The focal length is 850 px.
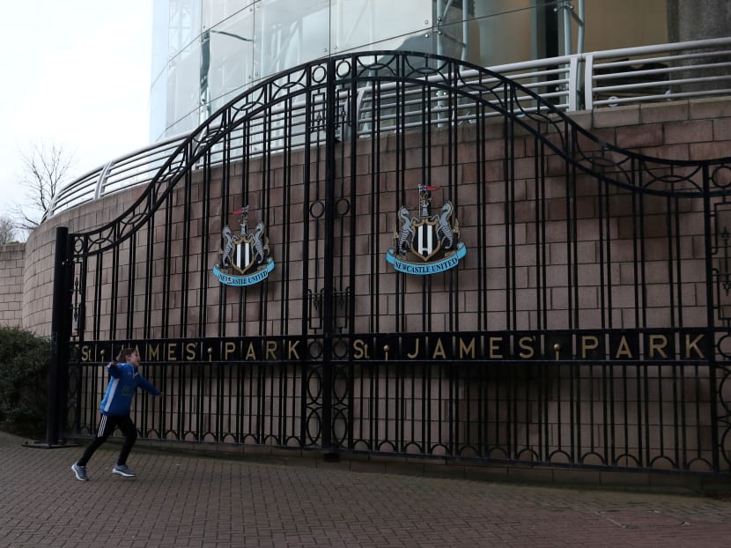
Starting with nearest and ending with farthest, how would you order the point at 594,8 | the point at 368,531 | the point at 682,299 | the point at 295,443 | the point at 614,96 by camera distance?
the point at 368,531
the point at 682,299
the point at 295,443
the point at 614,96
the point at 594,8

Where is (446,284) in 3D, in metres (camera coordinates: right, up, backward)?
(0.84, -0.10, -8.81)

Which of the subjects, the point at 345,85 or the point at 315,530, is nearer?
the point at 315,530

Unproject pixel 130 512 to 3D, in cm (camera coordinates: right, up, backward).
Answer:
(-192, -195, -697)

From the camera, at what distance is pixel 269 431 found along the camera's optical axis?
980 cm

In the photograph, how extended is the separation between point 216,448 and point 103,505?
2928 millimetres

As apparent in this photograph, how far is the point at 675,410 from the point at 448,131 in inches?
140

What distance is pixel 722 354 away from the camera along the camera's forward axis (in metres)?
7.31

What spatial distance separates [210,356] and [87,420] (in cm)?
287

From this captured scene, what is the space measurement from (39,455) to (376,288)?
184 inches

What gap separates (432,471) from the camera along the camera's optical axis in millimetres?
8758

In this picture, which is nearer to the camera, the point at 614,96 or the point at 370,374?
the point at 370,374

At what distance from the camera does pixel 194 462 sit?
32.1 feet

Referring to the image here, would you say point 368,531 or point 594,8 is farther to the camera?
point 594,8

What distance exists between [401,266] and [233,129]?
9.35ft

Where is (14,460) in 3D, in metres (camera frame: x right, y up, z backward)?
(-4.05, -2.15, -9.83)

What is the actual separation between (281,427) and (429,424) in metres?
1.94

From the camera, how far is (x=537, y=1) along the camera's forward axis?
42.9ft

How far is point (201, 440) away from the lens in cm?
992

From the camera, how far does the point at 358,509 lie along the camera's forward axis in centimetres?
707

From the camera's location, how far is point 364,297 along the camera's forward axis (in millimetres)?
9203

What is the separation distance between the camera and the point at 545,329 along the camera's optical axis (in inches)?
314

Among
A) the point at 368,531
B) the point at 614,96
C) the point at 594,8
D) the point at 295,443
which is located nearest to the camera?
the point at 368,531
